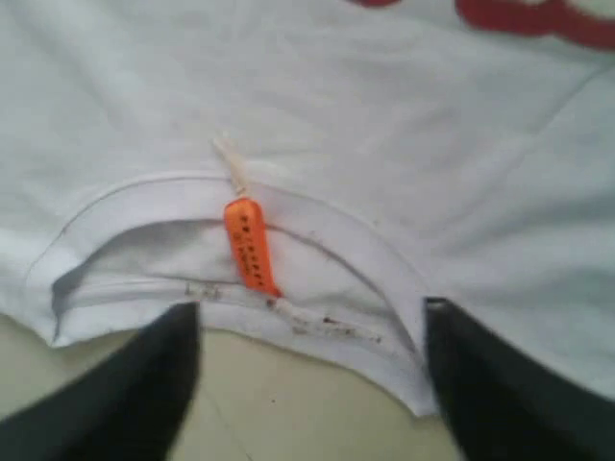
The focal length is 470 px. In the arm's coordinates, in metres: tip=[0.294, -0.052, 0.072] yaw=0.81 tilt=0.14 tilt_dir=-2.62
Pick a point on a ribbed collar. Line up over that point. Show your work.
Ribbed collar: at (327, 216)
Going straight down, the gripper lands at: (336, 218)
Gap right in the picture ≈ -0.004 m
Gap up in the picture ≈ 0.001 m
Picture right, in the arm's axes = (cos(yaw), sin(yaw)) = (cos(0.81), sin(0.81)) = (0.689, 0.724)
Picture up, in the arm's axes = (-sin(yaw), cos(yaw)) = (-0.724, 0.689)
Move = gap right × picture right + gap up × picture up = -0.004 × (0.689, 0.724) + 0.001 × (-0.724, 0.689) = (-0.003, -0.002) m
Goal = tip + move = (0.294, -0.052) + (-0.003, -0.002) = (0.291, -0.054) m
Distance to move = √((-0.003)² + (-0.002)²) = 0.004 m
Lined up already (within 0.02 m)? 0.004 < 0.02, so yes
